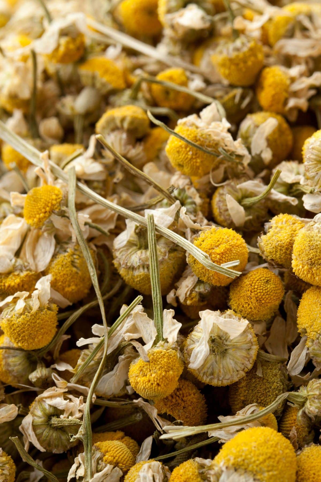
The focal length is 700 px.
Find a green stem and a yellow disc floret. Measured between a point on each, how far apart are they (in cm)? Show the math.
Green stem: at (155, 278), depth ~ 8.2 cm
Yellow disc floret: at (219, 254), depth ~ 8.2 cm
Difference in the image plane ~ 0.8 cm
Depth difference = 8.2 - 8.2 = 0.0 cm
Total distance = sqrt(difference in the image plane**2 + depth difference**2) = sqrt(0.8**2 + 0.0**2) = 0.8 cm
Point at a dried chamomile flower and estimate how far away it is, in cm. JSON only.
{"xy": [220, 348], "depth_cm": 7.9}
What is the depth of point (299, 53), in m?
0.105
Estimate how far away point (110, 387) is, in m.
0.086
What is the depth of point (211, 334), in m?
0.079
